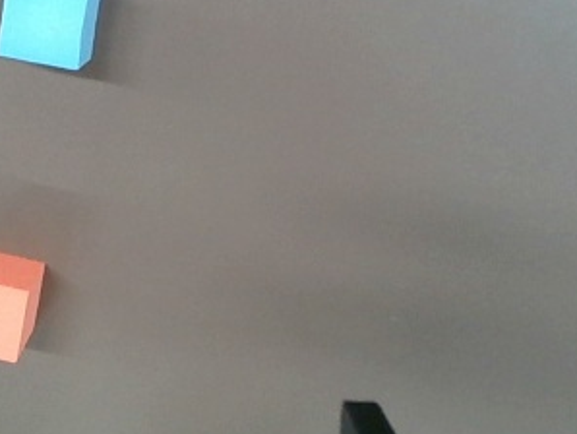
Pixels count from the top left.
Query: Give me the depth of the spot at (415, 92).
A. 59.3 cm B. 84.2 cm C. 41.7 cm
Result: A.
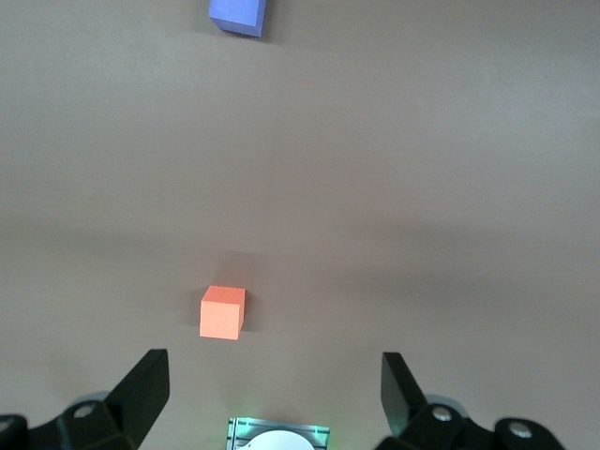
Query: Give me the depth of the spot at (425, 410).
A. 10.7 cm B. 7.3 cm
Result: A.
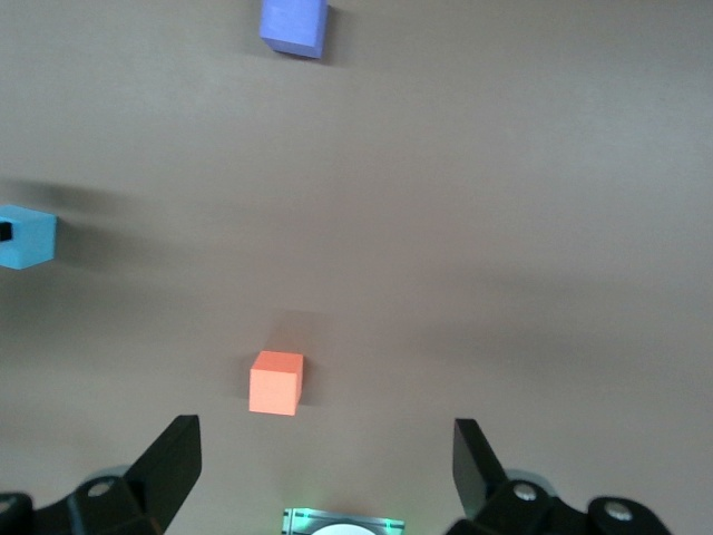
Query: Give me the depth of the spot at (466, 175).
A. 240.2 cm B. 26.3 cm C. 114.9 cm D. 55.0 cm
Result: D.
